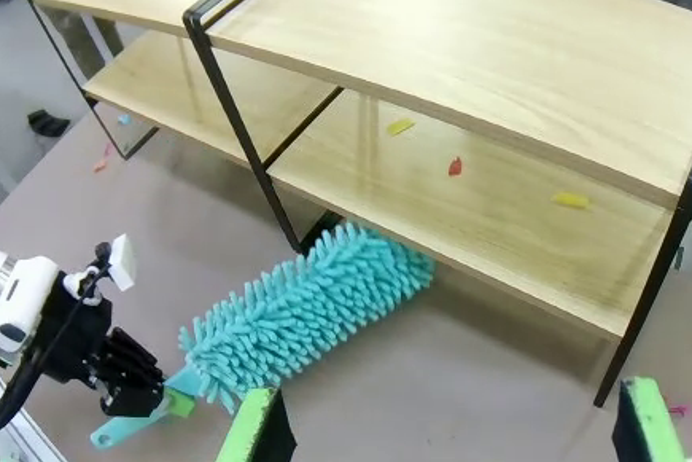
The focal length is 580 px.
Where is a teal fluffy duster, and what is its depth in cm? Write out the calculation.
Pixel: (258, 338)
Opposite edges: (276, 267), (330, 348)
Span in pixels = √((330 − 276)² + (348 − 267)²) = 97 px
Physical span ≈ 9.2 cm
Depth = focal length × physical span ÷ span in pixels = 580 × 9.2 ÷ 97 = 55.0 cm
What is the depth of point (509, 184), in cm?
52.2
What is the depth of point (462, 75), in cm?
34.8
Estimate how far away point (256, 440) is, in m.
0.114
